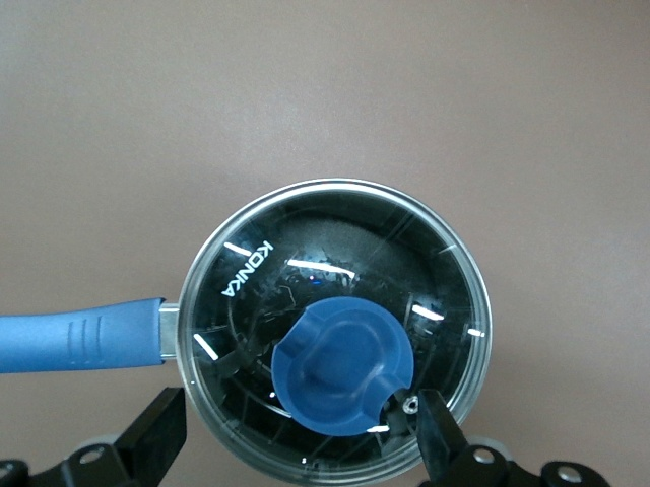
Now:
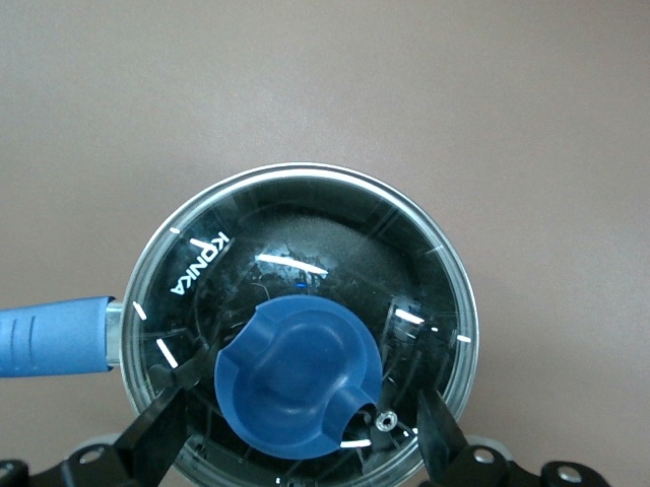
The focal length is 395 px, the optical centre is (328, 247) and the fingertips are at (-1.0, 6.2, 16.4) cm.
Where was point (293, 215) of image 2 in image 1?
[327, 224]
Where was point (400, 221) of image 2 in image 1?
[422, 229]
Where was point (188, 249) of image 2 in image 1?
[235, 256]
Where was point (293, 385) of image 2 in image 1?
[335, 373]
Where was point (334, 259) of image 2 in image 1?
[366, 263]
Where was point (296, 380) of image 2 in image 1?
[338, 369]
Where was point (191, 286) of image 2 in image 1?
[240, 289]
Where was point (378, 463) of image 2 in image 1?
[396, 446]
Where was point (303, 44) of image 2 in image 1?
[324, 61]
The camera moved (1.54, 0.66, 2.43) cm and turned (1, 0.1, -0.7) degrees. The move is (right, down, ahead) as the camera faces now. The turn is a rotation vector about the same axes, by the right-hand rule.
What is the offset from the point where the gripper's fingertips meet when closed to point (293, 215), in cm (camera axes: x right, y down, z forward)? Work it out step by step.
Match in image 1: (327, 224)
Lens distortion: small
Without the rotation = (327, 224) rotated by (-1, -0.1, 0.7) degrees = (327, 231)
Shift in x = 327 - 293 = 34 px
Pixels from centre = 327 - 328 = -1 px
Depth = (focal length * move right - pixels from centre * move ahead) / shift = (395 * 1.54 - (-1) * 2.43) / 34 = (608.3 - (-2.43)) / 34 = 610.73 / 34 = 18.0 cm
Right of the camera = (x - centre x) * depth / focal length = (293 - 328) * 18.0 / 395 = -1.6 cm
Down from the camera = (y - centre y) * depth / focal length = (215 - 247) * 18.0 / 395 = -1.5 cm
From the fingertips = (right, down, depth) - fingertips = (-1.6, -1.5, 18.0) - (-1.0, 6.2, 16.4) = (-0.6, -7.7, 1.6) cm
Between the fingers? no
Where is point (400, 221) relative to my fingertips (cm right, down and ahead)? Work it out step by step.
Match in image 1: (422, 229)
Lens distortion: small
Without the rotation = (422, 229) rotated by (-1, -0.1, 0.7) degrees = (421, 237)
Shift in x = 421 - 400 = 21 px
Pixels from centre = 421 - 328 = 93 px
Depth = (focal length * move right - pixels from centre * move ahead) / shift = (395 * 1.54 - 93 * 2.43) / 21 = (608.3 - 225.99) / 21 = 382.31 / 21 = 18.2 cm
Right of the camera = (x - centre x) * depth / focal length = (400 - 328) * 18.2 / 395 = 3.3 cm
Down from the camera = (y - centre y) * depth / focal length = (221 - 247) * 18.2 / 395 = -1.2 cm
From the fingertips = (right, down, depth) - fingertips = (3.3, -1.2, 18.2) - (-1.0, 6.2, 16.4) = (4.3, -7.4, 1.8) cm
Between the fingers? no
